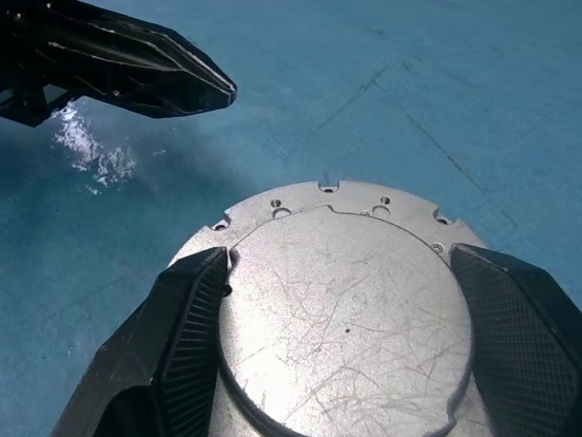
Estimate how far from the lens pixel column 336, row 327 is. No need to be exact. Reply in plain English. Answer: It's roughly 88 millimeters from the lens.
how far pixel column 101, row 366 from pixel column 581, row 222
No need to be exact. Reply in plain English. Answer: That's roughly 175 millimeters.
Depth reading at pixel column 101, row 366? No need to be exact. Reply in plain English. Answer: Maybe 64 millimeters.
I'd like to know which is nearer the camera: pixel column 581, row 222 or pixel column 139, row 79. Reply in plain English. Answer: Pixel column 139, row 79 is nearer.
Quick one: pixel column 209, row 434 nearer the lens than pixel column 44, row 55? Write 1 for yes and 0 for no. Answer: 1
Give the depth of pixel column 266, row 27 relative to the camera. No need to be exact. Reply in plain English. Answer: Close to 273 millimeters.
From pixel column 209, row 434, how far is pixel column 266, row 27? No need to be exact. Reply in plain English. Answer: ~255 millimeters
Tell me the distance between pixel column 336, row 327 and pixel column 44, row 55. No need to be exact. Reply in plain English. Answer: 127 millimeters or so.
